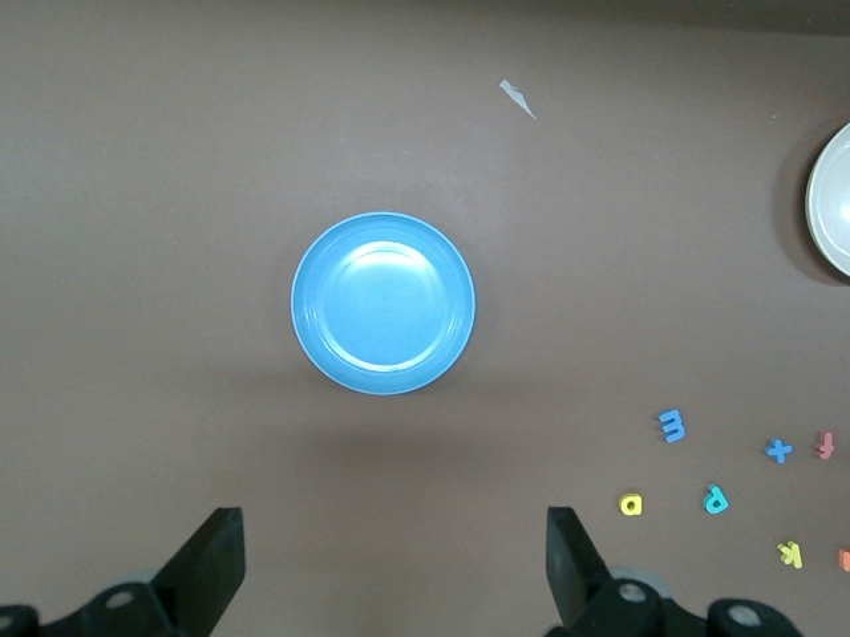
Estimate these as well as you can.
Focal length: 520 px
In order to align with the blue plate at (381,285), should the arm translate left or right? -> Left.
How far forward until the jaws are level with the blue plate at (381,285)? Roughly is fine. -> 41 centimeters.
